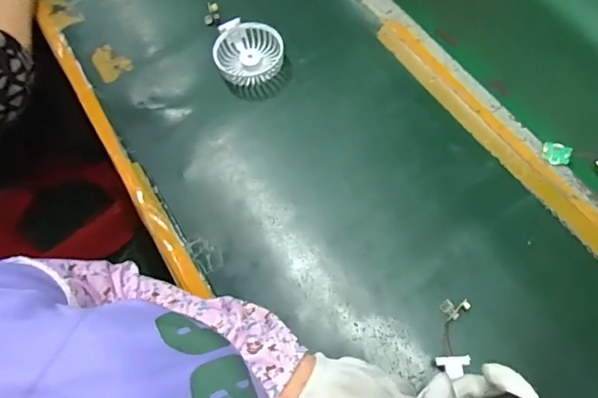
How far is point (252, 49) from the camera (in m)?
0.61
